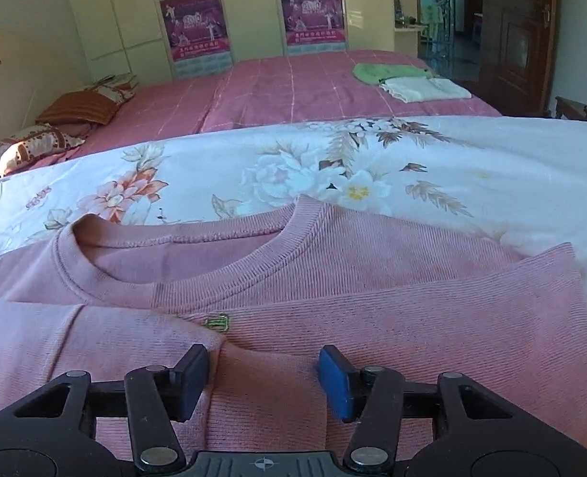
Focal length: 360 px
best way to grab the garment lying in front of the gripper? Pinch a raised fold gently and lift slowly so the fabric doesn't stretch or snag.
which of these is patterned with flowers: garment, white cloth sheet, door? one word Sheet
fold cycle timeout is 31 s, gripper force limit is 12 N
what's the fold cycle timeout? 31 s
How much distance separates the camera from the pink knit sweater located at (361, 309)? (in inches) Leave out the unit. 7.1
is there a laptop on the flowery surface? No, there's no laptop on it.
